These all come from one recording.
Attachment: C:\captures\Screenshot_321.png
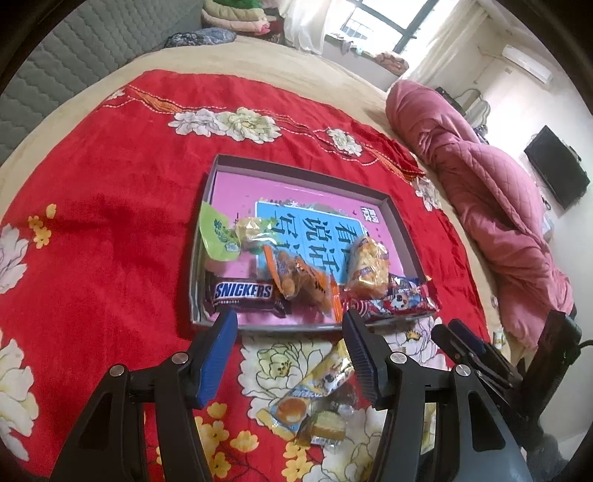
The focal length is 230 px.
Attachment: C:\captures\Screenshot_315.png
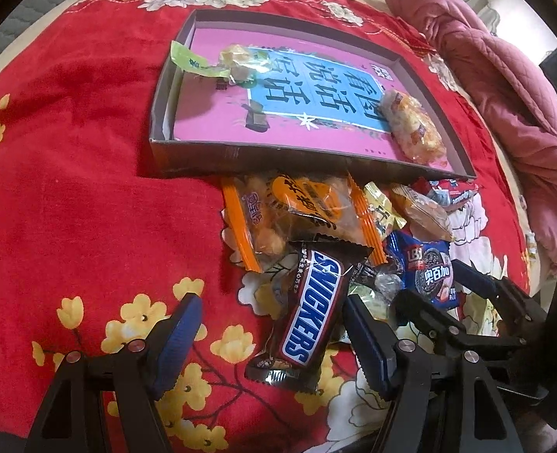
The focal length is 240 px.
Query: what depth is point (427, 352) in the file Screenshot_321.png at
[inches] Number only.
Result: 10.3
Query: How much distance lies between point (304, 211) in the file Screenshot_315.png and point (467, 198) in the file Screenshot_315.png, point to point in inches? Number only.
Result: 7.4
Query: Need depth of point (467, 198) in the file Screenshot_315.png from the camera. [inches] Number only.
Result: 7.1
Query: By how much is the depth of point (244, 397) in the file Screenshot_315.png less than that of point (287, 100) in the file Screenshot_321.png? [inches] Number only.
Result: 15.2
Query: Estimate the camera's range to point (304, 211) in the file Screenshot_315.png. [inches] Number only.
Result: 4.5
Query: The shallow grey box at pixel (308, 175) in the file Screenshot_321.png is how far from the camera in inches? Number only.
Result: 12.9
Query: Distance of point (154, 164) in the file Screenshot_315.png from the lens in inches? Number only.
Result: 5.3
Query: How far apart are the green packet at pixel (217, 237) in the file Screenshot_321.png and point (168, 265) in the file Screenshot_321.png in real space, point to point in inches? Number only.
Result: 2.3
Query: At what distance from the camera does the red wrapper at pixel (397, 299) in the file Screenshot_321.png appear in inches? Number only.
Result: 8.9
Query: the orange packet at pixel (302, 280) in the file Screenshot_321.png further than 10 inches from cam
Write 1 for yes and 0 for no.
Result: 0
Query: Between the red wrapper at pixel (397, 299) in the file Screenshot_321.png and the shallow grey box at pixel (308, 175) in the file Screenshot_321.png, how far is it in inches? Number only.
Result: 8.4
